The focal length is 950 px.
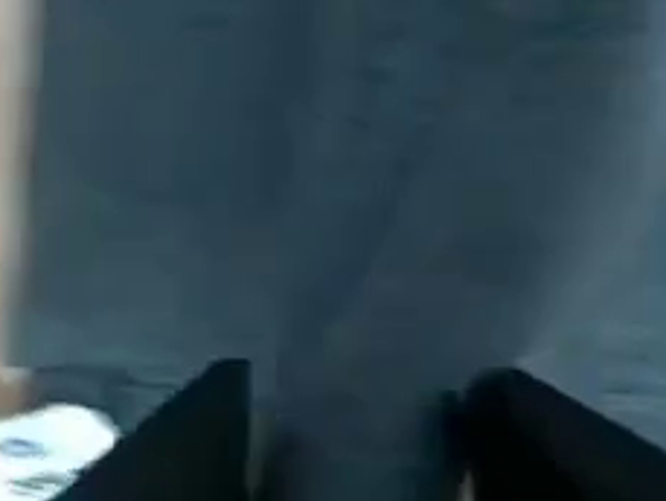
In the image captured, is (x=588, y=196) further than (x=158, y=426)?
Yes

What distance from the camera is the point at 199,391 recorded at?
0.09m

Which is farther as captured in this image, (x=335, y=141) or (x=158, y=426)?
(x=335, y=141)

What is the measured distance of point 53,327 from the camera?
17.4 cm

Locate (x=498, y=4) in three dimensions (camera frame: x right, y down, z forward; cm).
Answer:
(2.5, -3.8, 14.6)

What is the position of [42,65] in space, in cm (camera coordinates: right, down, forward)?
(-5.3, -3.3, 16.6)

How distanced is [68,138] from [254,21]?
40 millimetres

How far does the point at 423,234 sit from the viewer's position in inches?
6.09

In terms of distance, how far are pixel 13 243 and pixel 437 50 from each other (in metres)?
0.09

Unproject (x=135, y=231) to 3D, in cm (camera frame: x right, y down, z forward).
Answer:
(-3.5, -0.3, 16.7)

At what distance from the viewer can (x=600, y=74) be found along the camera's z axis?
0.486 feet

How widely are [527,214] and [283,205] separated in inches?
1.58

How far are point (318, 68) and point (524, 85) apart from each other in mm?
33

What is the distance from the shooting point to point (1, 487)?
0.19m

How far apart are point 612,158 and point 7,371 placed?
11.7 cm

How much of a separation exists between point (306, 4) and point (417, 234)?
0.04m

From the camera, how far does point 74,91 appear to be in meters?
0.16

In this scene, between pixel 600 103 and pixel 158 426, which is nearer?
pixel 158 426

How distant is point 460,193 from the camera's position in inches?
6.05

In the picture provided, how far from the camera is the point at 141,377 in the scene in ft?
0.57

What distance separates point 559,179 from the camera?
0.502 feet
